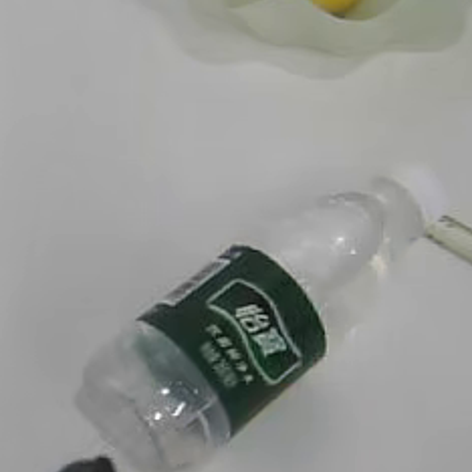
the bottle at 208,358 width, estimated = 5.6 centimeters
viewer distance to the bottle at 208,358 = 36.0 centimeters
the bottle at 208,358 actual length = 18.3 centimeters
